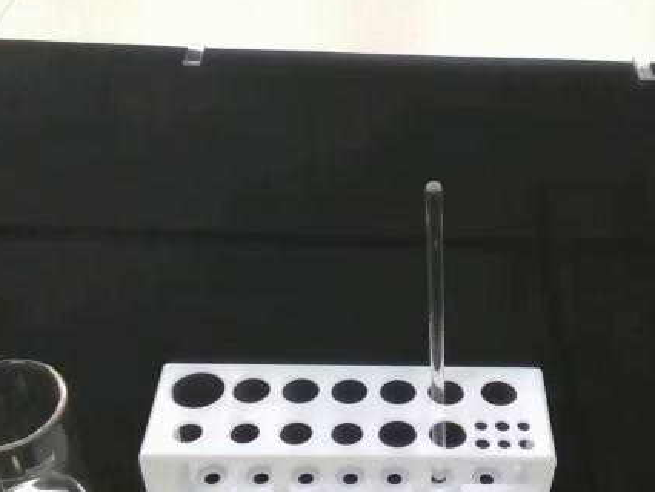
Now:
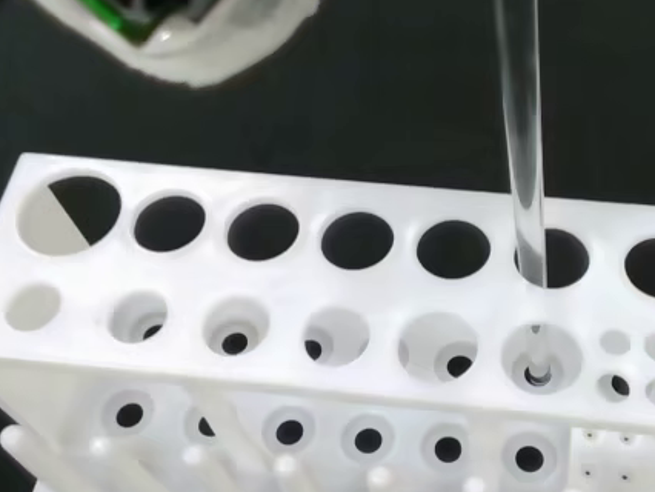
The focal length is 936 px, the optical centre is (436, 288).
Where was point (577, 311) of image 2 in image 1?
[461, 413]
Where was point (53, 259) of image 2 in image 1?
[194, 410]
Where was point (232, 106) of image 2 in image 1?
[239, 354]
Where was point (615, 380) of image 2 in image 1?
[483, 441]
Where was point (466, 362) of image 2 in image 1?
[397, 478]
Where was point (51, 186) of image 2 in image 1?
[185, 378]
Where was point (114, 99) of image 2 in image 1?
[163, 354]
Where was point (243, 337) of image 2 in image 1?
[264, 477]
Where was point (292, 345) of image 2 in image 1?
[326, 438]
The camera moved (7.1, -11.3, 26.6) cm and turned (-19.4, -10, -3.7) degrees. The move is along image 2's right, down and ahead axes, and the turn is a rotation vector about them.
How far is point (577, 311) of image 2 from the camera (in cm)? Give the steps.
Match in image 1: (461, 413)
Lens distortion: small
Without the rotation = (461, 413) rotated by (19.4, 10, 3.7) degrees = (632, 98)
Parallax in y = 98 - 311 = -213 px
Pixels from centre = 98 - 288 = -190 px
Depth = (focal length * move down - pixels from centre * move ahead) / parallax = (936 * (-11.3) - (-190) * 26.6) / (-213) = (-10576.8 - (-5054)) / (-213) = -5522.8 / (-213) = 25.9 cm
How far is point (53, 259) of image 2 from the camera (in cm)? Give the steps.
Match in image 1: (194, 410)
Lens distortion: small
Without the rotation = (194, 410) rotated by (19.4, 10, 3.7) degrees = (364, 79)
Parallax in x = 364 - 53 = 311 px
Pixels from centre = 364 - 436 = -72 px
Depth = (focal length * move right - pixels from centre * move ahead) / parallax = (936 * 7.1 - (-72) * 26.6) / 311 = (6645.6 - (-1915.2)) / 311 = 8560.8 / 311 = 27.5 cm
